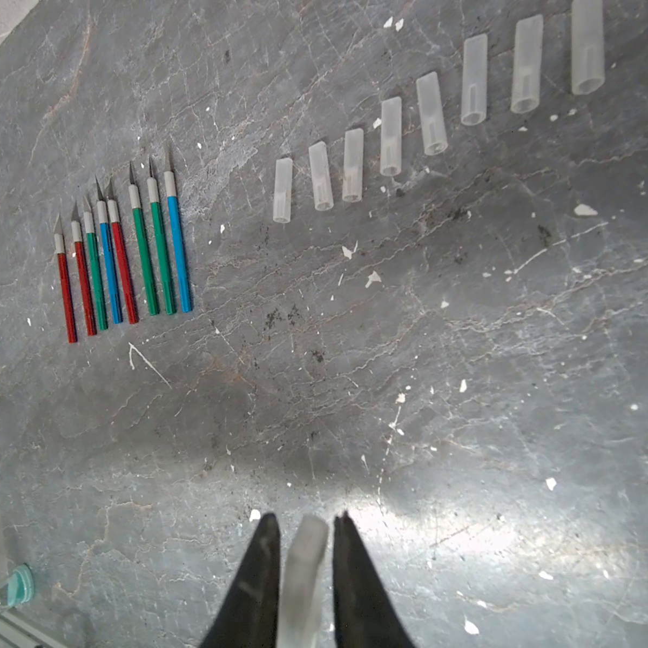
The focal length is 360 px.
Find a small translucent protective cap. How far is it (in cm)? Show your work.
Location: (428, 90)
Edge pixels: (426, 75), (436, 154)
Apparent size = sqrt((436 - 426)**2 + (154 - 75)**2) = 80 px
Real size ~ 4.2 cm
Distance from the camera = focal length * real size / apparent size = 360 * 4.2 / 80 = 18.9 cm
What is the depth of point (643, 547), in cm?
17.4
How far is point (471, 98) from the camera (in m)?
0.192
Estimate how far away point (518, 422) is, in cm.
19.7
